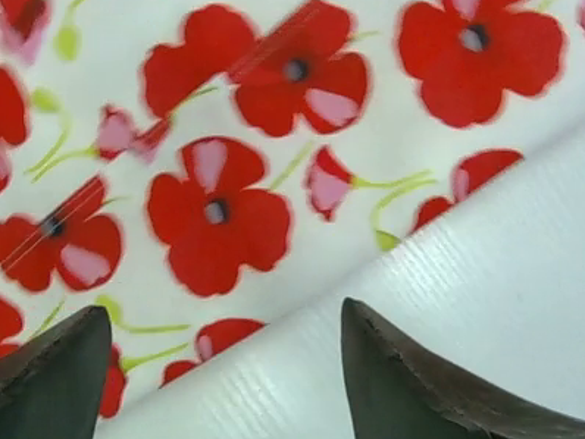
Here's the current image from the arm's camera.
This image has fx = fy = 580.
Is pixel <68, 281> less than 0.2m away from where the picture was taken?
No
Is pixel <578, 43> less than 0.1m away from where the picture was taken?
No
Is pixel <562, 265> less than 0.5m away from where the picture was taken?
Yes
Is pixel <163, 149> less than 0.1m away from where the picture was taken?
No
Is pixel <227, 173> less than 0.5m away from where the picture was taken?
Yes
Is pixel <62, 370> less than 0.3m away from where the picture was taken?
Yes
